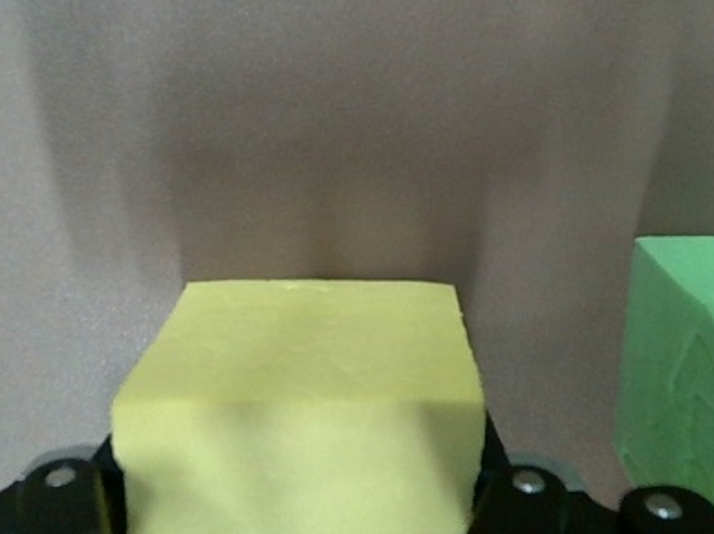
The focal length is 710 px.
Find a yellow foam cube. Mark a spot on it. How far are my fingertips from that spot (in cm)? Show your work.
Where the fingertips would meet: pixel (314, 433), depth ≈ 16.4 cm
Yellow foam cube: pixel (299, 421), depth ≈ 11.2 cm
Forward = object depth − fingertip depth = 11.2 − 16.4 = -5.2 cm
Right of the fingertips ≈ 0.1 cm
Down from the fingertips ≈ -2.2 cm
Total distance = √(forward² + right² + down²) = √((-5.2)² + 0.1² + (-2.2)²) = 5.6 cm
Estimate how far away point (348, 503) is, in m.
0.115
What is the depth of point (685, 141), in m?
0.169
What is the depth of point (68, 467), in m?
0.114
